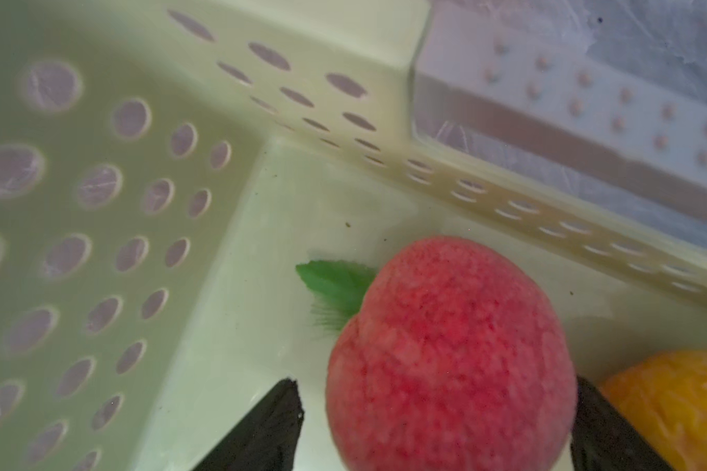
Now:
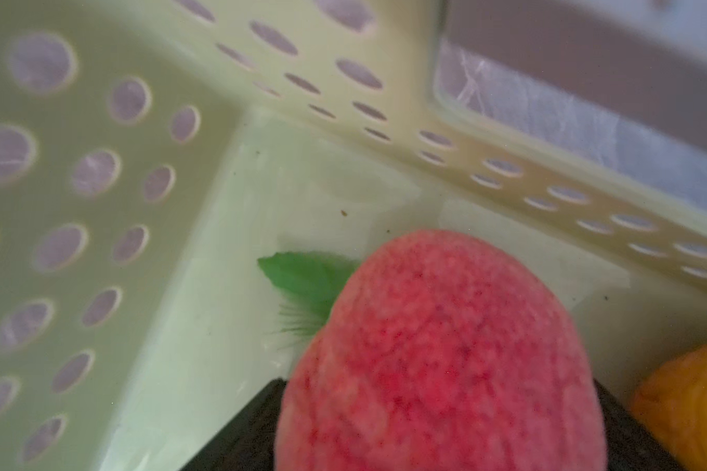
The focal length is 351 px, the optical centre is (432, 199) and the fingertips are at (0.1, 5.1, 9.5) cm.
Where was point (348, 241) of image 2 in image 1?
[366, 253]
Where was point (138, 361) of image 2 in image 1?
[177, 352]
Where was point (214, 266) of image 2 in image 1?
[239, 272]
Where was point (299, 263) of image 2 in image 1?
[330, 270]
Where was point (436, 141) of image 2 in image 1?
[419, 166]
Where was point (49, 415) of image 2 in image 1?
[112, 393]
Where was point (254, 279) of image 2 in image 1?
[289, 283]
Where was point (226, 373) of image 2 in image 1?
[258, 359]
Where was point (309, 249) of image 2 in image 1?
[337, 258]
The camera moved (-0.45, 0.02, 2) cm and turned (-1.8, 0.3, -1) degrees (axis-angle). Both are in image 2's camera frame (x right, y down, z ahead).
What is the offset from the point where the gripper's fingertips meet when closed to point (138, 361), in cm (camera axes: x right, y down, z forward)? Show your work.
Same point in image 1: (177, 352)
Lens distortion: small
Without the rotation = (177, 352) rotated by (1.8, -0.3, 1) degrees = (175, 335)
Parallax in x = 175 − 138 = 37 px
Pixels from centre = 175 − 432 = -257 px
Depth = (focal length × move right − pixels from centre × move ahead) / parallax = (351 × (-0.45) − (-257) × 2) / 37 = (-157.95 − (-514)) / 37 = 356.05 / 37 = 9.6 cm
Right of the camera ≈ -8.1 cm
Down from the camera ≈ 4.2 cm
From the fingertips = (right, down, depth) − fingertips = (-8.1, 4.2, 9.6) − (0.1, 5.1, 9.5) = (-8.2, -0.9, 0.1) cm
Between the fingers? no
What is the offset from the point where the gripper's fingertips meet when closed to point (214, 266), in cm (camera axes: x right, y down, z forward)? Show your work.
Same point in image 1: (239, 272)
Lens distortion: small
Without the rotation = (239, 272) rotated by (1.8, -0.3, 1) degrees = (237, 257)
Parallax in x = 237 − 214 = 23 px
Pixels from centre = 237 − 432 = -195 px
Depth = (focal length × move right − pixels from centre × move ahead) / parallax = (351 × (-0.45) − (-195) × 2) / 23 = (-157.95 − (-390)) / 23 = 232.05 / 23 = 10.1 cm
Right of the camera = (x − centre x) × depth / focal length = (214 − 432) × 10.1 / 351 = -6.3 cm
Down from the camera = (y − centre y) × depth / focal length = (266 − 199) × 10.1 / 351 = 1.9 cm
From the fingertips = (right, down, depth) − fingertips = (-6.3, 1.9, 10.1) − (0.1, 5.1, 9.5) = (-6.4, -3.2, 0.6) cm
Between the fingers? no
